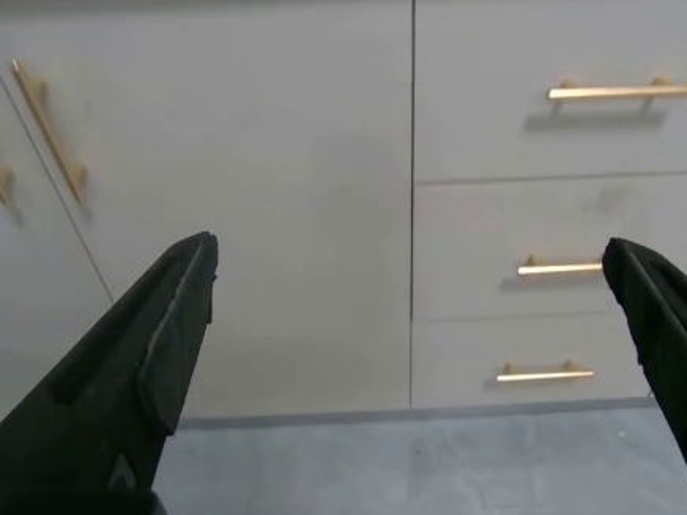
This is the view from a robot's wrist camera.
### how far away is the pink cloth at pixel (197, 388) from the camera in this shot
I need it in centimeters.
I can't tell, because I don't see any pink cloth.

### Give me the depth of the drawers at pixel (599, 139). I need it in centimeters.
Approximately 51.2 centimetres.

